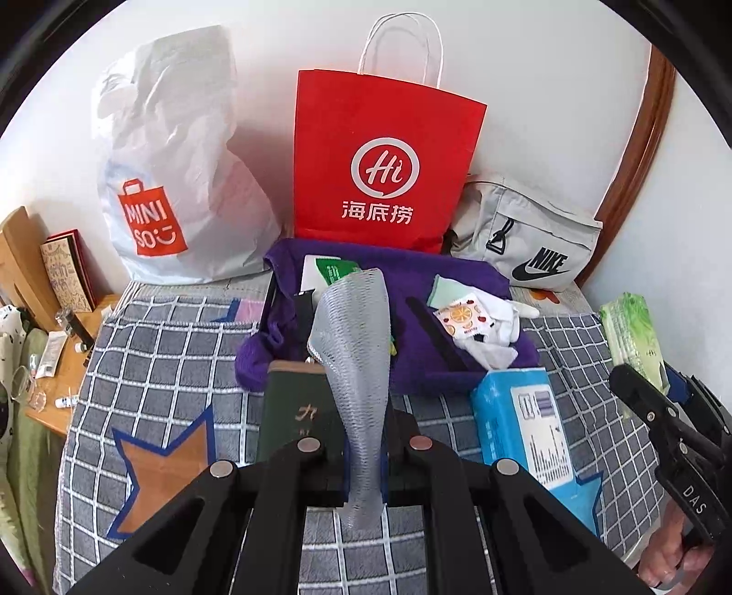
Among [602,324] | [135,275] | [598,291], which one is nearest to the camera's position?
[135,275]

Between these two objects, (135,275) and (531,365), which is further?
(135,275)

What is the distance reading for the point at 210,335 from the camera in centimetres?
30.6

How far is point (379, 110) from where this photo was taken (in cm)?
25.7

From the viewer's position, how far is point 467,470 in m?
0.069

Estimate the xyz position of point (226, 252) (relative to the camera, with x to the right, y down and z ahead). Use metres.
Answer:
(-0.169, -0.082, 0.317)

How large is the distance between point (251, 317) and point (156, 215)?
0.568ft

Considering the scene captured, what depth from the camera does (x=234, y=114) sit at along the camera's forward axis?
0.701 ft

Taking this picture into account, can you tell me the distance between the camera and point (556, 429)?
0.228 m

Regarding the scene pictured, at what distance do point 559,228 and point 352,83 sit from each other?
0.408 metres

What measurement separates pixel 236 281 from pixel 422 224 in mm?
277

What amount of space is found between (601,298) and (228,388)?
849 mm

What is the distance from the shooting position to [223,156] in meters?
0.233

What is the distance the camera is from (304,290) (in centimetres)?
33.2

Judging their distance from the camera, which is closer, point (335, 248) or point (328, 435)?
point (328, 435)

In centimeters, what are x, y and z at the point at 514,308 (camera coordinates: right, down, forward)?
(19.8, -1.2, 32.9)

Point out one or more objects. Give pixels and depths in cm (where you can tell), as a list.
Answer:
- dark green book (298, 412): 20.8 cm
- red bag (387, 160): 30.7 cm
- mesh cloth (357, 366)

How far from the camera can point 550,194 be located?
1.552 feet
